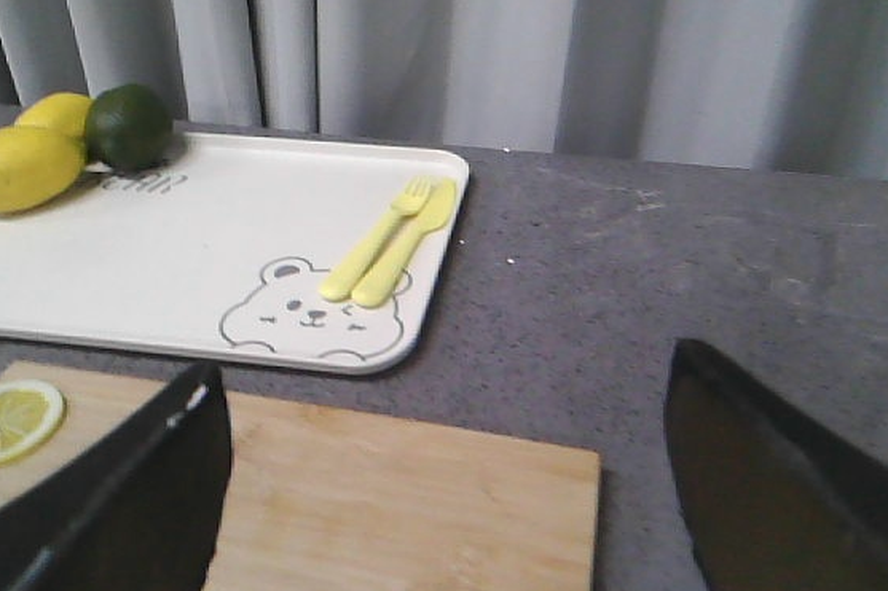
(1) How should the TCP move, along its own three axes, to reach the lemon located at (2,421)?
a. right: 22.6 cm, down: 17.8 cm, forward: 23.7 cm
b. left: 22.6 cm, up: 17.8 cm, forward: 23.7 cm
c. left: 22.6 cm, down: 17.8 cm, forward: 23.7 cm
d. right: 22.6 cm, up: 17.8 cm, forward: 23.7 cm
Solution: c
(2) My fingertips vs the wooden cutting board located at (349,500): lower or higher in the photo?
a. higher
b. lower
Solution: a
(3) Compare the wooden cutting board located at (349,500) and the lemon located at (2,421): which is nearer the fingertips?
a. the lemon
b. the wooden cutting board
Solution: b
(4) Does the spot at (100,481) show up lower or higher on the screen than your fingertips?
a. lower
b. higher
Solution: a
